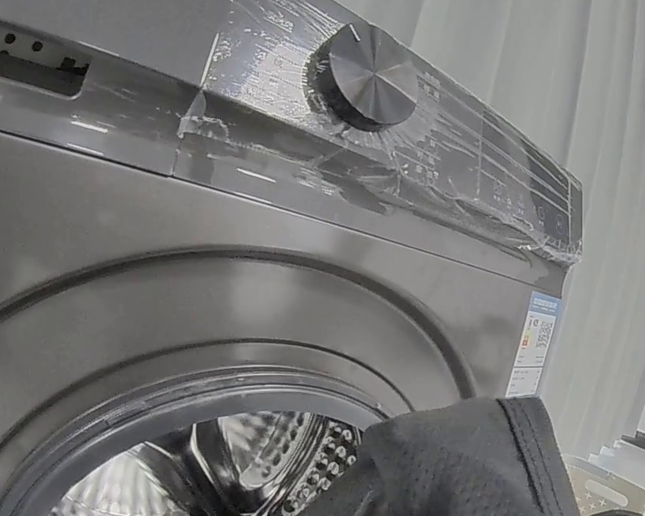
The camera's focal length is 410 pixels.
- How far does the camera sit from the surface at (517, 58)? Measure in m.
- About 0.919 meters.
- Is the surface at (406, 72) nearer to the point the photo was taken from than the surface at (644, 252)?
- yep
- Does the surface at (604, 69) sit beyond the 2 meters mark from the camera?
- nope
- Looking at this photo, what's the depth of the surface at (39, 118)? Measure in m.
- Its depth is about 0.164 meters.
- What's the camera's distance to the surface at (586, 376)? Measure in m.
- Somewhere near 1.322 meters.
